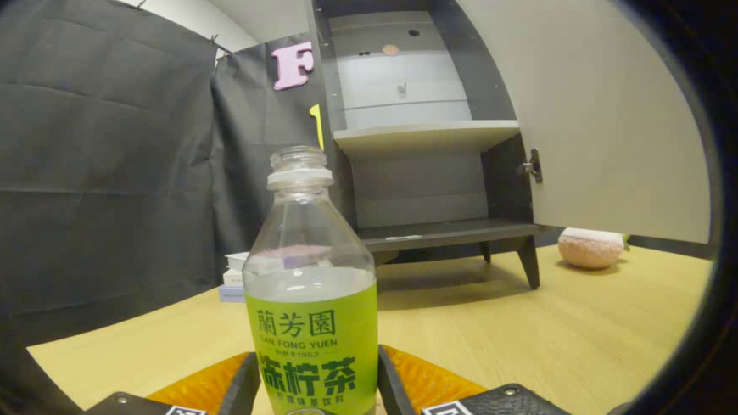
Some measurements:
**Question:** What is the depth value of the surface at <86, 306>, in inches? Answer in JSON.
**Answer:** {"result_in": 5.1}

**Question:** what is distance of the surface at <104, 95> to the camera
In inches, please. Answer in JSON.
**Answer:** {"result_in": 6.0}

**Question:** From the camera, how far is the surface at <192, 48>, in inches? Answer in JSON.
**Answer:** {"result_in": 11.1}

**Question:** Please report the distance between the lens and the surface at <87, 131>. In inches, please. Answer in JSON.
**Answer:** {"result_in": 5.5}

